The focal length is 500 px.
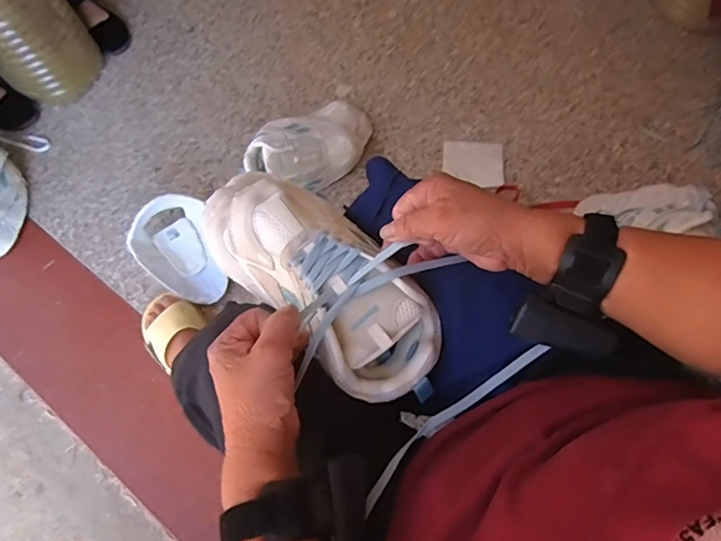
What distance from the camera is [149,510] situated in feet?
2.619

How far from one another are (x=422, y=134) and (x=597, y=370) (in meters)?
0.735

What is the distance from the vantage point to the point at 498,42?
3.658ft

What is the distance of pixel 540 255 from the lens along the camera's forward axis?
34.3cm

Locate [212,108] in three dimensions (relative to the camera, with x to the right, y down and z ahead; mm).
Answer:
(-325, -356, 1087)

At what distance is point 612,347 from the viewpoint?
34.1cm

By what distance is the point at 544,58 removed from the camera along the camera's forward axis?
110.1 cm

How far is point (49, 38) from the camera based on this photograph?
97.7cm

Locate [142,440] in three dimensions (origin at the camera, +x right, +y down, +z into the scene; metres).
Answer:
(-0.362, 0.282, 0.822)

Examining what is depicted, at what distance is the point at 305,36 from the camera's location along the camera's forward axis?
1160mm

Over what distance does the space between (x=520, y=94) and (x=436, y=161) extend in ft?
0.832

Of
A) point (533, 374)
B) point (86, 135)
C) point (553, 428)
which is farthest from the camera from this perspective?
point (86, 135)

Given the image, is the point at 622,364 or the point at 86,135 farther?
the point at 86,135

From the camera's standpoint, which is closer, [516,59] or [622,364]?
[622,364]

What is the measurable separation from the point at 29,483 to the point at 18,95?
2.601ft

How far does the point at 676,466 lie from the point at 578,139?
0.898 metres

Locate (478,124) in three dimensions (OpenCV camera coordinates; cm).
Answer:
(24.5, -30.3, 102.9)

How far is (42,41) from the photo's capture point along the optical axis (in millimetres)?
974

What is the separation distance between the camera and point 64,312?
93.7cm

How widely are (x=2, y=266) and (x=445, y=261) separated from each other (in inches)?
36.80

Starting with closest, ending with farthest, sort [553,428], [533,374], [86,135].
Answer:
[553,428], [533,374], [86,135]

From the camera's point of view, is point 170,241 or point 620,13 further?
point 620,13

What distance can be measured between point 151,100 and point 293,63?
330 mm
